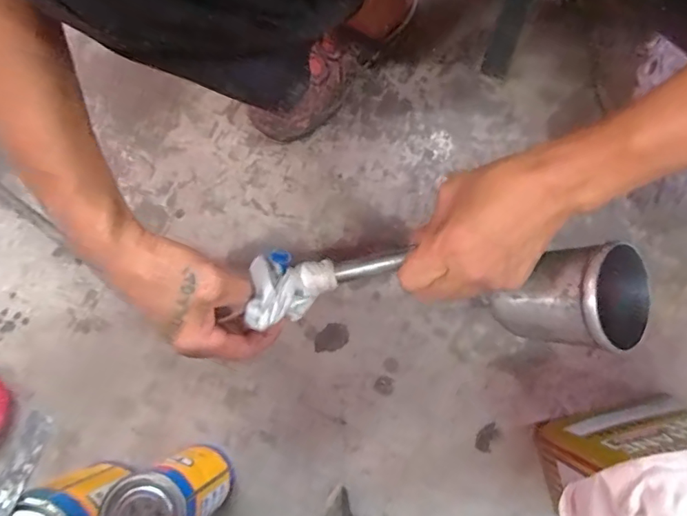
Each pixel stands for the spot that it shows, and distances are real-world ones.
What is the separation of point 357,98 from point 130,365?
1.381ft

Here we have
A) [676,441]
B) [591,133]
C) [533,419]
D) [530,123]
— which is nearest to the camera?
[591,133]

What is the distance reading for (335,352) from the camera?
1.777 feet

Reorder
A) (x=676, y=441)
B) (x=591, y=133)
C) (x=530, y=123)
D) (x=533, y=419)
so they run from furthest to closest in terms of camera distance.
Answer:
(x=530, y=123), (x=533, y=419), (x=676, y=441), (x=591, y=133)

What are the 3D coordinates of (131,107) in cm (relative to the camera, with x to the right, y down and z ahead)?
(-26.0, -18.6, 60.5)

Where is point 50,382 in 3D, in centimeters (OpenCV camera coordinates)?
(-32.1, 13.7, 54.7)

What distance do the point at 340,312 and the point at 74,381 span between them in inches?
11.97

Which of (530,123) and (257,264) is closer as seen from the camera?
(257,264)

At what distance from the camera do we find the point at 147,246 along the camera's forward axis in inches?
13.16

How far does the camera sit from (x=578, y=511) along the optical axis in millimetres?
344

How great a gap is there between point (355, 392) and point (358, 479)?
90mm

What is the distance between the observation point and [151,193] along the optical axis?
590 mm

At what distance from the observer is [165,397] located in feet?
1.794

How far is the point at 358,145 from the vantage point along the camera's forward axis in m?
0.591

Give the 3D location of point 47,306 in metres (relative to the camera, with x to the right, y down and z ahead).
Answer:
(-0.338, 0.056, 0.569)

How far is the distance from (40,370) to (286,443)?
0.938 feet

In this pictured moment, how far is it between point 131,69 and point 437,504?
63.0cm

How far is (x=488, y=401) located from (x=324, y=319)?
0.684ft

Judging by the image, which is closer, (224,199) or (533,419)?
(533,419)

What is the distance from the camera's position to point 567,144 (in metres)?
0.295

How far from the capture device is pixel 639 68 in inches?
20.54

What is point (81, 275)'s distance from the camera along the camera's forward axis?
578 mm
